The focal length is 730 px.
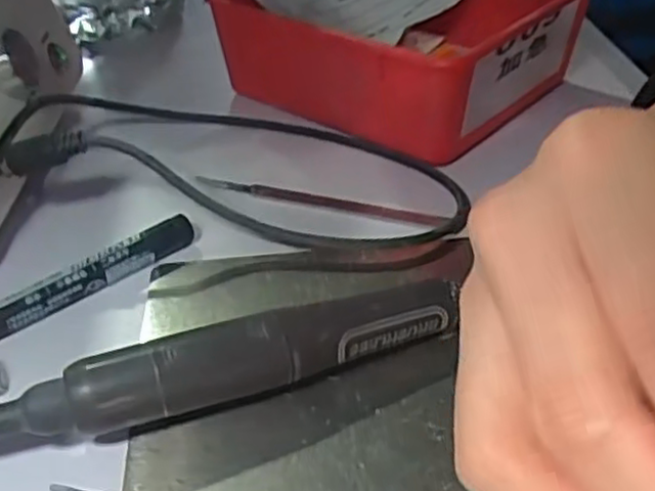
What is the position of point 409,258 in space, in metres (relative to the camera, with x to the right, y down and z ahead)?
(0.036, 0.006, 0.328)

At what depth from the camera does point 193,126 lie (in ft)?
1.427

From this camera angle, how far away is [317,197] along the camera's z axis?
371 mm

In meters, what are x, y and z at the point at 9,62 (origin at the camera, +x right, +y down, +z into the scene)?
(-0.155, -0.089, 0.353)

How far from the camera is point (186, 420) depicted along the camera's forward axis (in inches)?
10.04

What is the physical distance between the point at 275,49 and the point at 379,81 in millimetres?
88

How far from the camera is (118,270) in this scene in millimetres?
319

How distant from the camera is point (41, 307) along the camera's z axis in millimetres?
297

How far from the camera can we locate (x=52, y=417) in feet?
0.767

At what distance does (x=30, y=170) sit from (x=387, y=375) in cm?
18.2

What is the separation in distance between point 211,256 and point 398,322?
10.5cm

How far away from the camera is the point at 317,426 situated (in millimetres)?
254

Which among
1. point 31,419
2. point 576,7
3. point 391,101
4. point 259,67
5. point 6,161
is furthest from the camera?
point 259,67

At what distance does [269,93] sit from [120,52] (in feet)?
0.502

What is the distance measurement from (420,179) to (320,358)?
15.0 centimetres

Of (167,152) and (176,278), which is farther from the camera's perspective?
(167,152)

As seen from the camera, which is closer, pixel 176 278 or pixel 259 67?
pixel 176 278

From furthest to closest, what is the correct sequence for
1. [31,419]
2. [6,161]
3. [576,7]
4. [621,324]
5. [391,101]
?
[576,7] → [391,101] → [6,161] → [31,419] → [621,324]

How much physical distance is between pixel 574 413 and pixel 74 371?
0.170 meters

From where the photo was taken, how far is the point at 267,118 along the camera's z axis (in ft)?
1.453

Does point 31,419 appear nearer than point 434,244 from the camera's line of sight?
Yes

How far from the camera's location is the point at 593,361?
139 mm

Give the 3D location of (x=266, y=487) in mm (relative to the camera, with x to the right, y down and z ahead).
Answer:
(-20, 79, 233)
